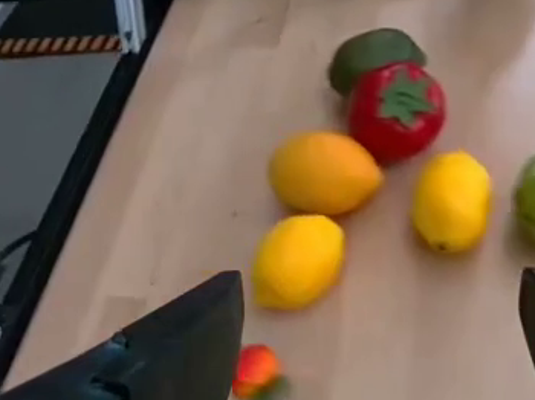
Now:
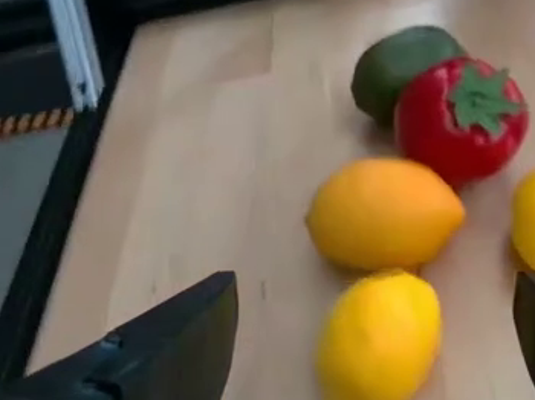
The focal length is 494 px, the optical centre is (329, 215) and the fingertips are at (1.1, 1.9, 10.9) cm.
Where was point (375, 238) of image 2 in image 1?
[312, 191]
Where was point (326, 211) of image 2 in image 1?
[280, 167]
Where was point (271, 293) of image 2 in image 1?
[239, 217]
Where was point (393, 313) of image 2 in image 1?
[306, 243]
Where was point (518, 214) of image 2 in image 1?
[415, 187]
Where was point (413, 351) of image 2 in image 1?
[316, 272]
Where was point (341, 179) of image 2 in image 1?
[294, 146]
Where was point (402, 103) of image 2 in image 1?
[354, 91]
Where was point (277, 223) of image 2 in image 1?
[253, 169]
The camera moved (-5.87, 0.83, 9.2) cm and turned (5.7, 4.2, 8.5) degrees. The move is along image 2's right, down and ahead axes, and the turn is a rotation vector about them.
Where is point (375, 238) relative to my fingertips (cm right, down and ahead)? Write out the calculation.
In image 1: (312, 191)
Lens distortion: small
Corrected for the turn = (312, 191) rotated by (-5.7, -4.2, -8.5) degrees = (276, 246)
Parallax in x = 276 − 375 = -99 px
Pixels from centre = 276 − 329 = -53 px
Depth = (focal length × move right − pixels from centre × move ahead) / parallax = (494 × (-5.87) − (-53) × 9.2) / (-99) = (-2899.78 − (-487.6)) / (-99) = -2412.18 / (-99) = 24.4 cm
Right of the camera = (x − centre x) × depth / focal length = (375 − 329) × 24.4 / 494 = 2.3 cm
Down from the camera = (y − centre y) × depth / focal length = (238 − 215) × 24.4 / 494 = 1.1 cm
From the fingertips = (right, down, depth) − fingertips = (2.3, 1.1, 24.4) − (1.1, 1.9, 10.9) = (1.2, -0.8, 13.5) cm
Is that point where the fingertips would close? no
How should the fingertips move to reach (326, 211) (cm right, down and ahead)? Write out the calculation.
In image 1: (280, 167)
Lens distortion: small
Corrected for the turn = (280, 167) rotated by (-5.7, -4.2, -8.5) degrees = (240, 226)
Parallax in x = 240 − 326 = -86 px
Pixels from centre = 240 − 329 = -89 px
Depth = (focal length × move right − pixels from centre × move ahead) / parallax = (494 × (-5.87) − (-89) × 9.2) / (-86) = (-2899.78 − (-818.8)) / (-86) = -2080.98 / (-86) = 24.2 cm
Right of the camera = (x − centre x) × depth / focal length = (326 − 329) × 24.2 / 494 = -0.1 cm
Down from the camera = (y − centre y) × depth / focal length = (211 − 215) × 24.2 / 494 = -0.2 cm
From the fingertips = (right, down, depth) − fingertips = (-0.1, -0.2, 24.2) − (1.1, 1.9, 10.9) = (-1.2, -2.1, 13.3) cm
Is that point where the fingertips would close? no
